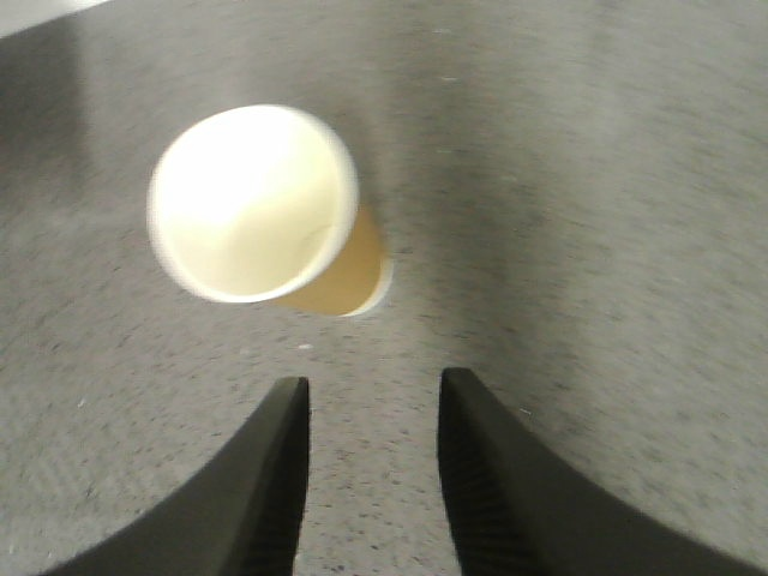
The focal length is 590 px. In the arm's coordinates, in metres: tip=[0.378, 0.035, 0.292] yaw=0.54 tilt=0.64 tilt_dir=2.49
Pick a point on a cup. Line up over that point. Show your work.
Cup: at (257, 216)
Spot straight below the gripper: (466, 400)
Offset right in the image: about -0.083 m
Offset up in the image: about 0.081 m
Image right, in the arm's axes = (cos(yaw), sin(yaw)) = (cos(0.54), sin(0.54)) = (0.858, 0.514)
Image up, in the arm's axes = (-sin(yaw), cos(yaw)) = (-0.514, 0.858)
Move = offset right * image right + offset up * image up = -0.083 * (0.858, 0.514) + 0.081 * (-0.514, 0.858) = (-0.113, 0.027) m
Target = tip + move = (0.378, 0.035) + (-0.113, 0.027) = (0.265, 0.062) m
Distance to move = sqrt((-0.113)^2 + 0.027^2) = 0.116 m
Lined up before moving (within 0.02 m)? 0.116 >= 0.02, so no
